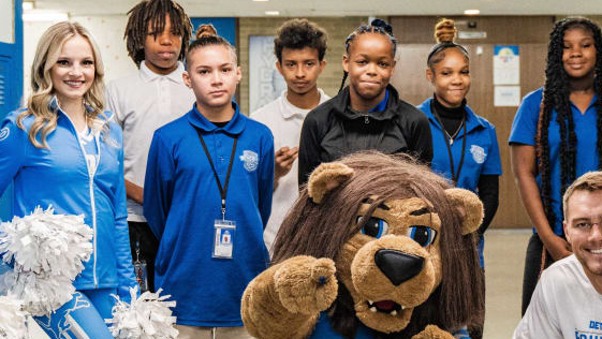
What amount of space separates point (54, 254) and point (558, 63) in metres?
1.93

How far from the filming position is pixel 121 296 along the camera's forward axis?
126 inches

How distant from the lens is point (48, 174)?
3034 millimetres

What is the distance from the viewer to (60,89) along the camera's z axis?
313 centimetres

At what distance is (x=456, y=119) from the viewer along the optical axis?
3.86 meters

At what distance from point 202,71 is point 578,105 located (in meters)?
1.40

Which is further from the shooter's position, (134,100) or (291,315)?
(134,100)

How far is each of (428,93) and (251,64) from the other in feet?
8.02

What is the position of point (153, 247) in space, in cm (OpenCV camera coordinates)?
(-52, 28, 373)

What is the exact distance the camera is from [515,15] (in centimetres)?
1275

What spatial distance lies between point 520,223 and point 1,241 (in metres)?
10.3

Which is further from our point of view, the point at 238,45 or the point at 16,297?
the point at 238,45

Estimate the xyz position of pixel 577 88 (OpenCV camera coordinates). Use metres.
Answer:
(1.02, -0.30, 3.72)

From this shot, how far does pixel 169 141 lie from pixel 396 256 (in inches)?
52.3

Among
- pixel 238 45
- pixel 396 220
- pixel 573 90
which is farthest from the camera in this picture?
pixel 238 45

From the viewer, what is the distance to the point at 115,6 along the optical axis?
41.2 feet

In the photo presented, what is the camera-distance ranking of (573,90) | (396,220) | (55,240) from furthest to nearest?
(573,90)
(55,240)
(396,220)

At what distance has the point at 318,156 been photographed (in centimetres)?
330

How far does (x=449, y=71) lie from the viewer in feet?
12.6

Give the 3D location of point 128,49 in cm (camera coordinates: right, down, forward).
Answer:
(-64, -45, 393)

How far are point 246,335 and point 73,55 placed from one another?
3.32 ft

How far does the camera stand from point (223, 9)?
41.2 ft
